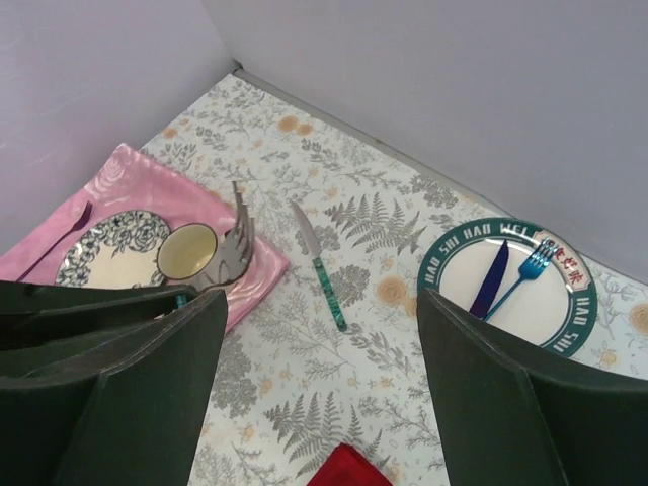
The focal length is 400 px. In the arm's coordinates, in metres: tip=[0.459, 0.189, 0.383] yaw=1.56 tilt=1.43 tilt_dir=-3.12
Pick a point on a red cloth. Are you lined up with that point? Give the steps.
Red cloth: pixel (345, 468)
Spot straight below the gripper: (396, 428)
Error right in the picture ≈ -0.053 m
Error up in the picture ≈ -0.042 m
Picture right, in the arm's axes = (cos(yaw), sin(yaw)) = (cos(1.56), sin(1.56)) = (0.011, 1.000)
Picture up, in the arm's axes = (-sin(yaw), cos(yaw)) = (-1.000, 0.011)
Move = error right × picture right + error up × picture up = -0.053 × (0.011, 1.000) + (-0.042) × (-1.000, 0.011) = (0.041, -0.053) m
Goal = tip + move = (0.459, 0.189) + (0.041, -0.053) = (0.500, 0.136) m
Distance to move = √(0.041² + (-0.053)²) = 0.067 m
Lined up (within 0.02 m)? 0.067 ≥ 0.02, so no
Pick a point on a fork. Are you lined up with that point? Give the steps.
Fork: pixel (534, 265)
Spot straight below the gripper: (396, 428)
Error right in the picture ≈ 0.185 m
Error up in the picture ≈ 0.177 m
Picture right, in the arm's axes = (cos(yaw), sin(yaw)) = (cos(1.56), sin(1.56)) = (0.011, 1.000)
Picture up, in the arm's axes = (-sin(yaw), cos(yaw)) = (-1.000, 0.011)
Move = error right × picture right + error up × picture up = 0.185 × (0.011, 1.000) + 0.177 × (-1.000, 0.011) = (-0.175, 0.187) m
Goal = tip + move = (0.459, 0.189) + (-0.175, 0.187) = (0.284, 0.376) m
Distance to move = √((-0.175)² + 0.187²) = 0.256 m
Lined up (within 0.02 m)? 0.256 ≥ 0.02, so no
